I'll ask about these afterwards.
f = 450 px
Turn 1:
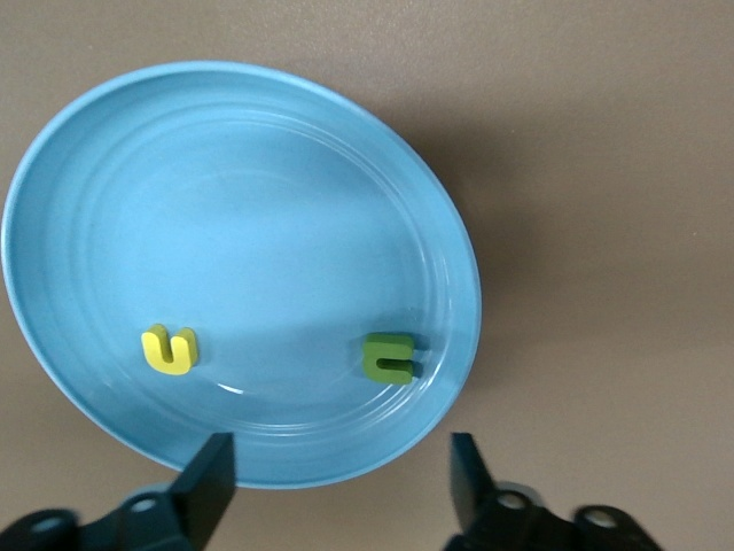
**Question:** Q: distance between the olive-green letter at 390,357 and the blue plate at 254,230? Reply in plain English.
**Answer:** 8.3 centimetres

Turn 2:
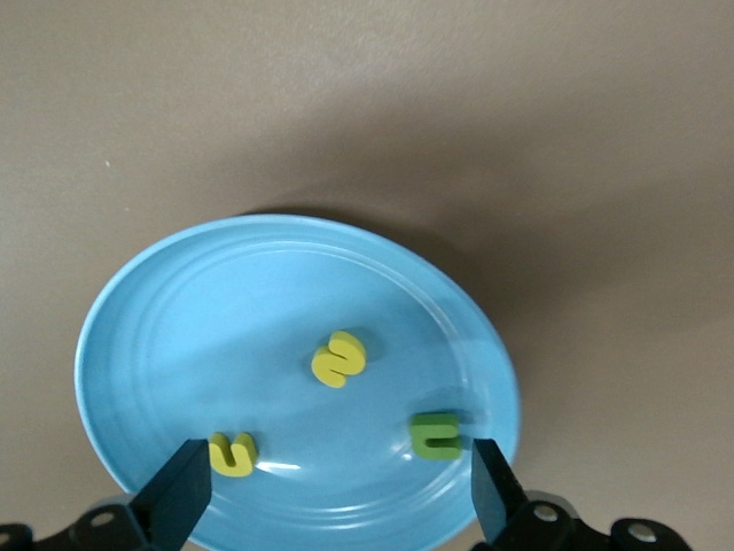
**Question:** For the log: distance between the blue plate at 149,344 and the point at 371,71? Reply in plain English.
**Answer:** Looks like 15.2 centimetres.

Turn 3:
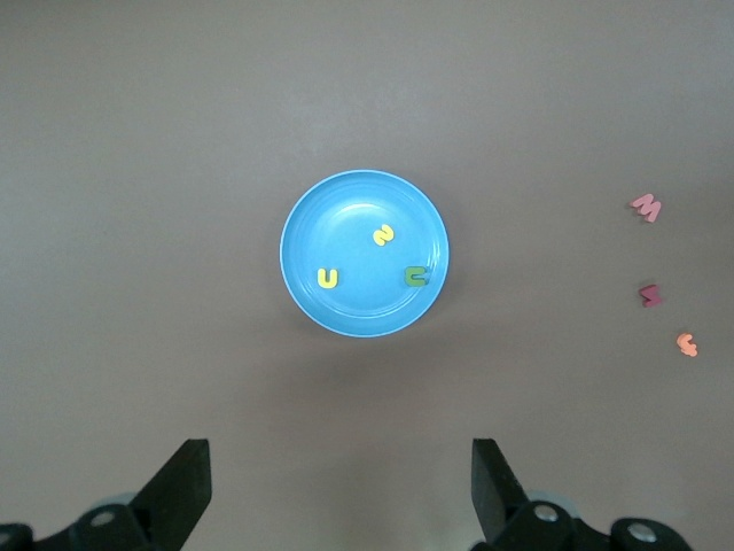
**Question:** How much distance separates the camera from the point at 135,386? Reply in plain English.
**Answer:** It's 57.1 centimetres away.

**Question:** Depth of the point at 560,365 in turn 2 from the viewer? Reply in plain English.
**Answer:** Depth: 20.9 centimetres.

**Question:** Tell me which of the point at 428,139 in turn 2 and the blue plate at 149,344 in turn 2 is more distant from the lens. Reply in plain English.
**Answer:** Probably the blue plate at 149,344 in turn 2.

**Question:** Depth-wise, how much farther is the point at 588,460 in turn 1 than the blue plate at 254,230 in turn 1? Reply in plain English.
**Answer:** 5.6 centimetres farther.

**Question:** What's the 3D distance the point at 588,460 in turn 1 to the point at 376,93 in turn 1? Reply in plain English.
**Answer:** About 22.2 centimetres.

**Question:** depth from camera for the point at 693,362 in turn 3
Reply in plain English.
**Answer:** Around 57.5 centimetres.

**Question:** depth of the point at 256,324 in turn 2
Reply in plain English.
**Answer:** The camera is 20.1 centimetres from the point at 256,324 in turn 2.

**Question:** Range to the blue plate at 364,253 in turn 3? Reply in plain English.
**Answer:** I'd estimate 53.9 centimetres.

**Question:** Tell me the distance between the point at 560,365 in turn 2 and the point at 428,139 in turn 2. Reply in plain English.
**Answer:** Best guess: 12.2 centimetres.

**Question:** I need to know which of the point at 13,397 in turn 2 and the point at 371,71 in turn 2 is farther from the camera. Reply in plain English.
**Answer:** That would be the point at 13,397 in turn 2.

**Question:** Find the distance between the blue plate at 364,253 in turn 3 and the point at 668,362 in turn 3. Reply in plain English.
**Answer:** roughly 42.1 centimetres

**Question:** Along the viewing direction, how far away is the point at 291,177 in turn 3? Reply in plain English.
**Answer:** About 52.7 centimetres.

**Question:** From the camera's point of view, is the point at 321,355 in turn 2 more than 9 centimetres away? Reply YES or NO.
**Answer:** YES.

